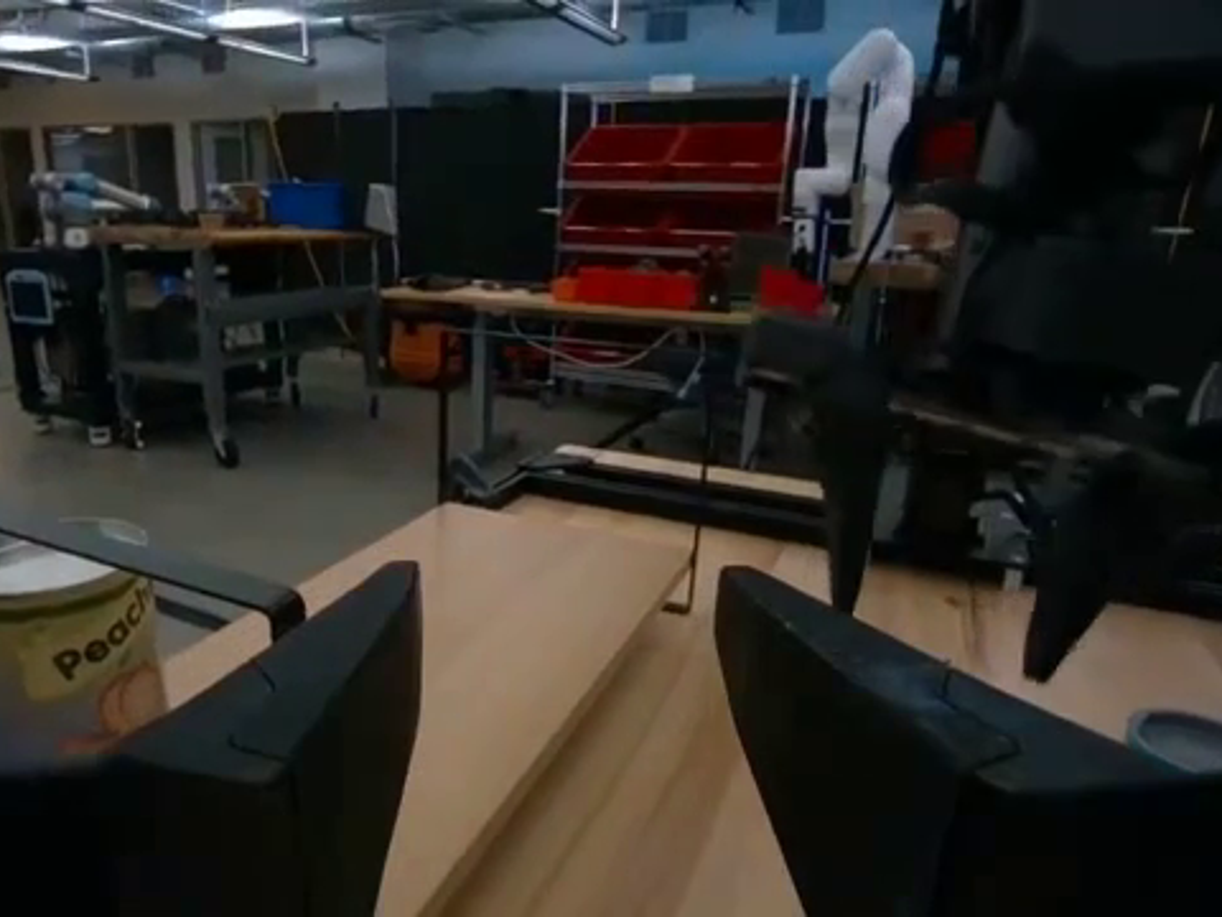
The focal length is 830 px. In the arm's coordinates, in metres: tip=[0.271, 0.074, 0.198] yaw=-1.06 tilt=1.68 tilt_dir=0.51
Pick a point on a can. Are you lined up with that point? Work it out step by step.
Can: pixel (52, 612)
Where the gripper would land if lowered vertically: below the image
Error right in the image ~ -0.154 m
Error up in the image ~ 0.142 m
Image right, in the arm's axes = (cos(yaw), sin(yaw)) = (cos(-1.06), sin(-1.06)) = (0.489, -0.872)
Image up, in the arm's axes = (-sin(yaw), cos(yaw)) = (0.872, 0.489)
Move = error right * image right + error up * image up = -0.154 * (0.489, -0.872) + 0.142 * (0.872, 0.489) = (0.049, 0.204) m
Target = tip + move = (0.271, 0.074) + (0.049, 0.204) = (0.320, 0.278) m
Length of the move = sqrt(0.049**2 + 0.204**2) = 0.210 m
Lined up (within 0.02 m)? 0.210 >= 0.02, so no
